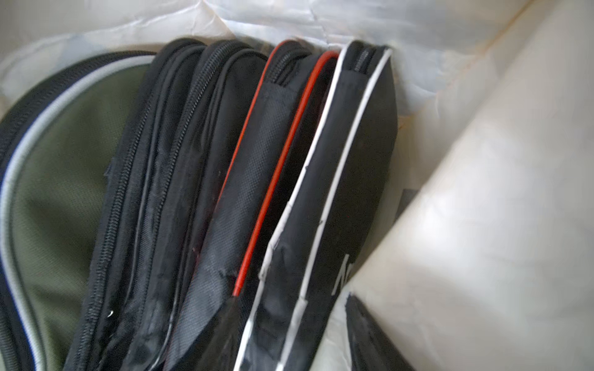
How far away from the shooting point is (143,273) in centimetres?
12.6

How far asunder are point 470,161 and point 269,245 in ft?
0.27

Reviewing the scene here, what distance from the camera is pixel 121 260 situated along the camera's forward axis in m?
0.12

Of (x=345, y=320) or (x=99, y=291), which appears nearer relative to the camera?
(x=345, y=320)

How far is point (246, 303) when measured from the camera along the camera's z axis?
0.10 meters

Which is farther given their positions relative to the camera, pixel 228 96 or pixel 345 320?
pixel 228 96

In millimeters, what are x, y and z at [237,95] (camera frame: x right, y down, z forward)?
(-33, -52, 128)

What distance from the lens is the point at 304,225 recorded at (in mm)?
93

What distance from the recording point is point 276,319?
9.0cm

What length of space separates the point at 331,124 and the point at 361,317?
0.08 m

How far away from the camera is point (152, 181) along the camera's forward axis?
4.80 inches

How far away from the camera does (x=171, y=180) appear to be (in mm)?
122

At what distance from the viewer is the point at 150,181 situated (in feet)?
0.40

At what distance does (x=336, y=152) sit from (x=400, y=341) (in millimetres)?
73

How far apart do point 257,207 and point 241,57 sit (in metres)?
0.09

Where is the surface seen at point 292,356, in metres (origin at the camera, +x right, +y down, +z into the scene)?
(0.001, 0.069, 0.090)

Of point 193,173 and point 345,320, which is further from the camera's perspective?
point 193,173

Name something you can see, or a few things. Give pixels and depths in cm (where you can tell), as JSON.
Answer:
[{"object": "red-piped case", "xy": [260, 161], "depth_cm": 10.9}, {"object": "white-piped case", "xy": [331, 161], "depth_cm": 9.8}, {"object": "olive case", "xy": [64, 209]}]
